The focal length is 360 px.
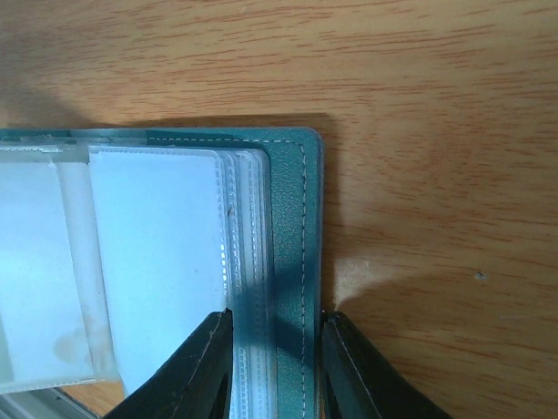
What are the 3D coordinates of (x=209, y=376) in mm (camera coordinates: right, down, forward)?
(-14, 34, 74)

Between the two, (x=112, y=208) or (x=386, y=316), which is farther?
(x=112, y=208)

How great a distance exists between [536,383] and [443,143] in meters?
0.053

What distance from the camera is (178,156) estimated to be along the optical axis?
91 mm

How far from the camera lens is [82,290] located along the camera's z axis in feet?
0.432

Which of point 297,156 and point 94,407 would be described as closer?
point 297,156

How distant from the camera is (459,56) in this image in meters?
0.068

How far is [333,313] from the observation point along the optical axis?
3.50 inches

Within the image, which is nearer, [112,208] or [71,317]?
[112,208]

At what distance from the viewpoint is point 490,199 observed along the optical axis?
7.1 centimetres

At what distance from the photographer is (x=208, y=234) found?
9.1cm

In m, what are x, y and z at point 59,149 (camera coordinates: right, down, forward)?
(-0.076, -0.021, 0.121)

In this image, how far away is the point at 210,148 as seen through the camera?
9.2 cm

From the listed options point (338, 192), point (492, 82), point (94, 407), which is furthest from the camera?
point (94, 407)

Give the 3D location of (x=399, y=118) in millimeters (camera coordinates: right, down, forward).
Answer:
(26, -19, 76)

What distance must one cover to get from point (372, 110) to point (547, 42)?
3.2cm

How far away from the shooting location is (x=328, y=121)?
84mm

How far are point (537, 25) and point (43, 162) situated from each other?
143 millimetres

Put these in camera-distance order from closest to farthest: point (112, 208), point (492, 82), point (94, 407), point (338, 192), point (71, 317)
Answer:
point (492, 82)
point (338, 192)
point (112, 208)
point (71, 317)
point (94, 407)

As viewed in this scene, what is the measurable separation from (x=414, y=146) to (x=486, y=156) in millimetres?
14

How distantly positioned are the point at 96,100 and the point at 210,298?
0.273ft

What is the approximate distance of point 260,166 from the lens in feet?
0.276

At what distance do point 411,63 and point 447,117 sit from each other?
13 mm
